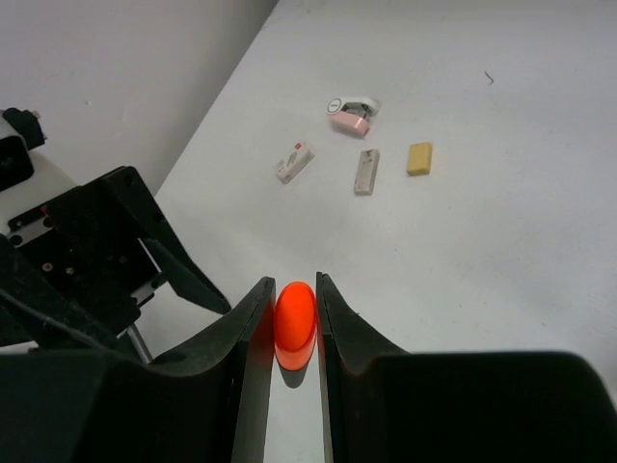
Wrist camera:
**is the spot at <517, 107> more distant from the lens than the spot at <142, 138>
Return JSON.**
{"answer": false}

**depth of the spot at <39, 178>
Give it in centimetres. Return JSON.**
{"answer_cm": 24.1}

**What distance is the spot at <356, 298> from the camera at? Give it in centimetres. Return JSON.**
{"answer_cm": 40.1}

